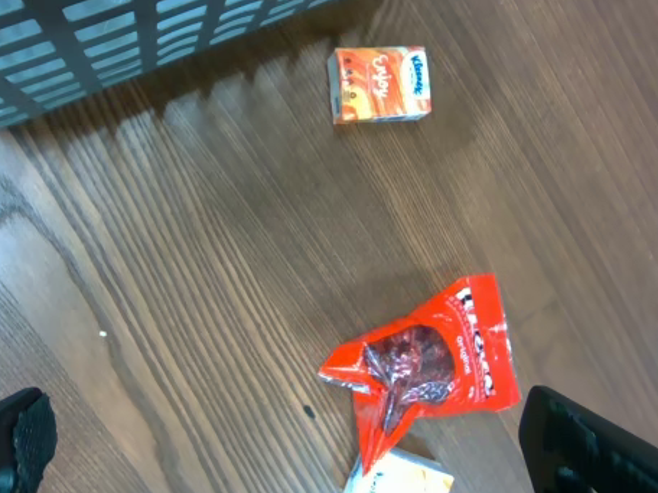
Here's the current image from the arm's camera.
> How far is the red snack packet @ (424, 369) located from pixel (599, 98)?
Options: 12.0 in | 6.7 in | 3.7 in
12.0 in
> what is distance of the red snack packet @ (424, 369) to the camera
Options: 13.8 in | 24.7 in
13.8 in
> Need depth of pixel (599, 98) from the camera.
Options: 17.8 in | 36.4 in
17.8 in
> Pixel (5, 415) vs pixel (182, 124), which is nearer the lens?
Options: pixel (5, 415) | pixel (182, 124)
pixel (5, 415)
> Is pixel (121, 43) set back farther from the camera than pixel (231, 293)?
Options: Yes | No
No
